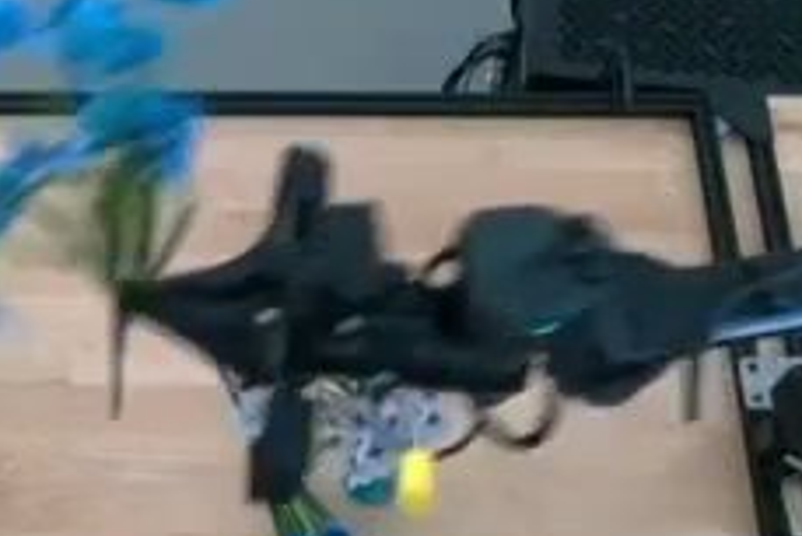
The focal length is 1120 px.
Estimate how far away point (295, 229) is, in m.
0.600
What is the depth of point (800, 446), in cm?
90.3
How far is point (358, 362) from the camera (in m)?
0.556
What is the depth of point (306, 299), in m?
0.596
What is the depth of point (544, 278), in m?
0.490
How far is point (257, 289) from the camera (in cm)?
56.9
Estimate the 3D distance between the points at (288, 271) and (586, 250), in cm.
14.8
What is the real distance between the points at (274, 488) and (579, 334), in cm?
16.6
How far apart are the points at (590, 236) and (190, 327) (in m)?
0.199
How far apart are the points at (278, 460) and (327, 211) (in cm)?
11.6
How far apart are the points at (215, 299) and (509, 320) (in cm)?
15.6
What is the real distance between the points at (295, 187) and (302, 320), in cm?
7.0
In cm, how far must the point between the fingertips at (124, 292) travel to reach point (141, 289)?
1.1
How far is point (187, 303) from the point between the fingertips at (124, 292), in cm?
3.4
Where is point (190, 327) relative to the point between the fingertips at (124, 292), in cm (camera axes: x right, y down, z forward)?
3.4, 1.8, -0.3
